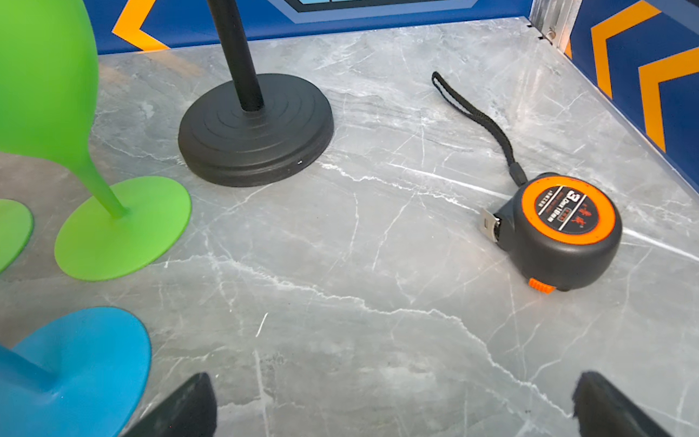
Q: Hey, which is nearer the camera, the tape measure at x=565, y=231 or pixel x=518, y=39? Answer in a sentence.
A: That's the tape measure at x=565, y=231.
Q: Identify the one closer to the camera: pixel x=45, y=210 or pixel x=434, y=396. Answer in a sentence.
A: It looks like pixel x=434, y=396 is nearer.
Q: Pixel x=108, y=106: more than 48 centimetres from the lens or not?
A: no
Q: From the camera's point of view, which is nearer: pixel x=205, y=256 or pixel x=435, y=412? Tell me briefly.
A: Looks like pixel x=435, y=412.
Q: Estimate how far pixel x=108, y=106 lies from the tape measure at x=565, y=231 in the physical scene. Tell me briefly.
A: About 35.9 centimetres, straight-line.
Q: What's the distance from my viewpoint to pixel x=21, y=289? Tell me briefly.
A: 22.6 centimetres.
